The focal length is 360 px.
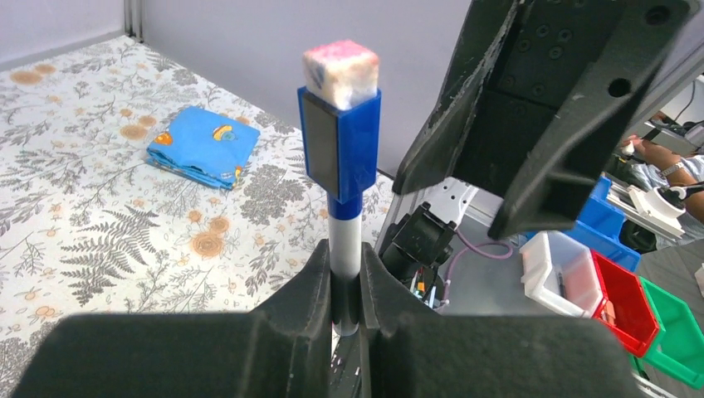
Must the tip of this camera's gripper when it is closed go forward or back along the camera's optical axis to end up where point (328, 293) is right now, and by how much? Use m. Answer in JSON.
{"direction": "back", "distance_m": 0.048}

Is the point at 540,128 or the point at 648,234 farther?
the point at 648,234

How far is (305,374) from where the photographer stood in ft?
0.20

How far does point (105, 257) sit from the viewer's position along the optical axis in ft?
1.50

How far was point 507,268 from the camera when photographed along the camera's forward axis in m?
0.75

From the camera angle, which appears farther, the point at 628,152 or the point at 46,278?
the point at 628,152

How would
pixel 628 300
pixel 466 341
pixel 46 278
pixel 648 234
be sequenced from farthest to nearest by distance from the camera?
pixel 648 234 > pixel 628 300 > pixel 46 278 > pixel 466 341

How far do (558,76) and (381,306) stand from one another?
0.15 m

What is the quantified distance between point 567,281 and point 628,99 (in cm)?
74.5

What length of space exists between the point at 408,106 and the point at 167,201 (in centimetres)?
51.1

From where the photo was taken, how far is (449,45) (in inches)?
26.88

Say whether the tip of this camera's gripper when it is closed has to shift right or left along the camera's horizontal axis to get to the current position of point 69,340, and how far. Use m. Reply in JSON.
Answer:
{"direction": "left", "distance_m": 0.024}

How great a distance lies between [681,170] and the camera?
3.736ft

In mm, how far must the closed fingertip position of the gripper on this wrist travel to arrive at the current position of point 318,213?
509

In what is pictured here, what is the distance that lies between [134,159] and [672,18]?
2.146ft

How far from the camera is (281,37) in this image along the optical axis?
2.509ft

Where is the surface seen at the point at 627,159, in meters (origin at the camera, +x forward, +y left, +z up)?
(1.331, -1.031, 0.163)

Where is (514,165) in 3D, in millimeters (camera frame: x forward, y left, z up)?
(184, -83, 19)

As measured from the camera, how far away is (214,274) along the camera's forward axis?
1.640 feet

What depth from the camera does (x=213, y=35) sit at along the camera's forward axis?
0.80m

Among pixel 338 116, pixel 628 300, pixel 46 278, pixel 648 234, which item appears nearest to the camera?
pixel 338 116

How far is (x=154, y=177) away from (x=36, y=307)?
239mm

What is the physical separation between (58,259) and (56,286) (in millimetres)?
37

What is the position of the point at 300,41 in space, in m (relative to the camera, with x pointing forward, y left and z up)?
(0.758, 0.115, 0.345)

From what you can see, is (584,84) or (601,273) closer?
(584,84)

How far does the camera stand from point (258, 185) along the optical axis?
0.65 meters

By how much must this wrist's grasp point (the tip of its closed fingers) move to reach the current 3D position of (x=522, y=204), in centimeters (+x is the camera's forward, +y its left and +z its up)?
(-3.0, -5.9, 1.8)
